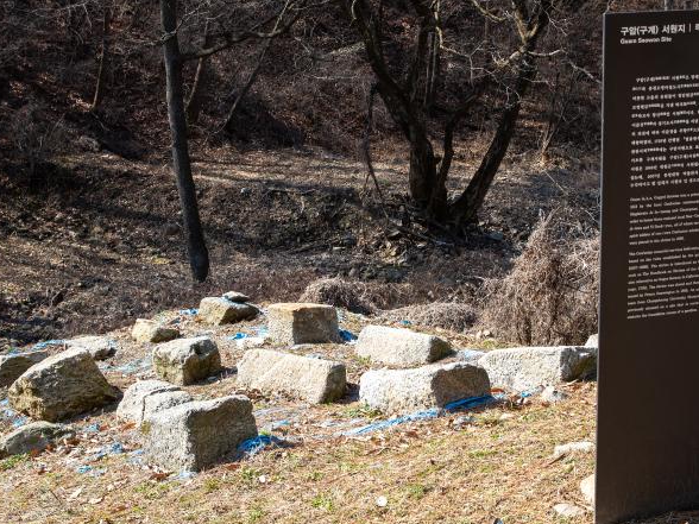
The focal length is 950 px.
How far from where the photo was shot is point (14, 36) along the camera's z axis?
2238cm

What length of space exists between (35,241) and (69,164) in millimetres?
2674

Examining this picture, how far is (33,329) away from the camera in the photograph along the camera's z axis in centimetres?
1407

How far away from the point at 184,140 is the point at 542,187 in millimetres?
10334

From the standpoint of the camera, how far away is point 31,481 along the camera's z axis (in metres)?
7.28

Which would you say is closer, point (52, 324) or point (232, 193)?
point (52, 324)

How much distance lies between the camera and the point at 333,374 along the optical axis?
25.4ft

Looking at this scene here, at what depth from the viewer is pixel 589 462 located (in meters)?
5.18

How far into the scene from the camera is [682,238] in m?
4.21

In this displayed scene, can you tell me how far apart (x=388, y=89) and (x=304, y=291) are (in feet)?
19.8

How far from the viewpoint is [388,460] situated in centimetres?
602

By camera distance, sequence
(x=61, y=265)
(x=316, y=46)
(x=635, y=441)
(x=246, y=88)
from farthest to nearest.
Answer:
(x=316, y=46) > (x=246, y=88) > (x=61, y=265) > (x=635, y=441)

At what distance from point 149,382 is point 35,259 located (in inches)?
348

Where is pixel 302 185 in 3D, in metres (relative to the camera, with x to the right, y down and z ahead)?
(-0.97, -1.58, 19.65)

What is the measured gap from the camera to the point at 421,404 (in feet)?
23.1

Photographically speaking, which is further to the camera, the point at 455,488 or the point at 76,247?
the point at 76,247

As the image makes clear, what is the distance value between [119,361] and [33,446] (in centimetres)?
212

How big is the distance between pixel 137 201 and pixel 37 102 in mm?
4446

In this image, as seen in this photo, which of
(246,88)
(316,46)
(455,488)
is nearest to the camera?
(455,488)

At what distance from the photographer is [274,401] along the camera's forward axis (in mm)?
7917

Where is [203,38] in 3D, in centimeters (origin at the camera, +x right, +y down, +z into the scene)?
(-321, -494, 2099)

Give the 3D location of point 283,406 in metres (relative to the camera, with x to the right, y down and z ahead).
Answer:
(-0.53, 1.17, 7.73)

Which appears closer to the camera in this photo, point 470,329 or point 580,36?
point 470,329
